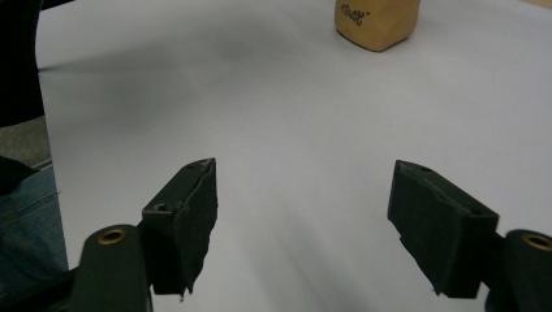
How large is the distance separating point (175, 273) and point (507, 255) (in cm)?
7.8

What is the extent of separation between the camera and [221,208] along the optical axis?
7.93 inches

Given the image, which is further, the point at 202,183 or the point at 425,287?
the point at 425,287

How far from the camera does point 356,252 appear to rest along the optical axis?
0.171 meters

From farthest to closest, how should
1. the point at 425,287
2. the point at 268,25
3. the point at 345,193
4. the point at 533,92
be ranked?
the point at 268,25
the point at 533,92
the point at 345,193
the point at 425,287

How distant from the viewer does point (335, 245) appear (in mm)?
175

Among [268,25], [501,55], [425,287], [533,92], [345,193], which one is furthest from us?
[268,25]

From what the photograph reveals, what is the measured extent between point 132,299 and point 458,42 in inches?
13.58

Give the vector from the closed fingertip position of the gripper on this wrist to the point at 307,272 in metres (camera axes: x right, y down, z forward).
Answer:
(0.010, 0.063, 0.055)

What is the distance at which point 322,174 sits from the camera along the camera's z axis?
0.682 ft

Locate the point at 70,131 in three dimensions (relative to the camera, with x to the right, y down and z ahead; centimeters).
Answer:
(-19.8, -2.3, 27.2)

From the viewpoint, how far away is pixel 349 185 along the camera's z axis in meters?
0.200

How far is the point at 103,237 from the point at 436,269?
3.42 inches

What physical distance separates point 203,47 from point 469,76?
281mm

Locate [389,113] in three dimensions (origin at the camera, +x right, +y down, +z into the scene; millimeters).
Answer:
(95, -35, 236)

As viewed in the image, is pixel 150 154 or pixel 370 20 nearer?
pixel 150 154

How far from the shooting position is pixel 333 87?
0.265m

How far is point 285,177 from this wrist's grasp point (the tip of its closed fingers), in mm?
99

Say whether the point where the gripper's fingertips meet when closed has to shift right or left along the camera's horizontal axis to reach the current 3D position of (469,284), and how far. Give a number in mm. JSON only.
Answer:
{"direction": "right", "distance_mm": 41}

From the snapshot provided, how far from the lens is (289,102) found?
0.261 meters

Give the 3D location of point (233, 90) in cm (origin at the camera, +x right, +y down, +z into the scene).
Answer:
(-4.2, -6.5, 28.2)

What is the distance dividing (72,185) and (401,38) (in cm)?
33.2

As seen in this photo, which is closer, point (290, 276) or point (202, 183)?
point (202, 183)

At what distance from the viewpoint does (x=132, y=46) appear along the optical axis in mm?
363

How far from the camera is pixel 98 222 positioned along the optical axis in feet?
0.674

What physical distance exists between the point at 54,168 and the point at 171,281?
0.239 meters

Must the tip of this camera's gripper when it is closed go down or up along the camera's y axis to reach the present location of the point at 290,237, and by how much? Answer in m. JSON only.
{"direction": "down", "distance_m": 0.046}
